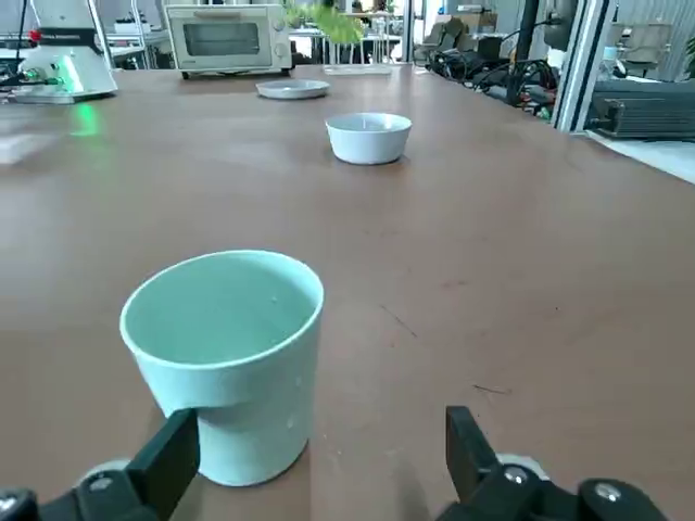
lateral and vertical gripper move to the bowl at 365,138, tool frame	right by 1.1 inches / up by 6.6 inches
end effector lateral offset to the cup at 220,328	left by 2.1 inches
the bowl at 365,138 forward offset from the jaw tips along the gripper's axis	15.8 inches
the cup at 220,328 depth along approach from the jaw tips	1.8 inches
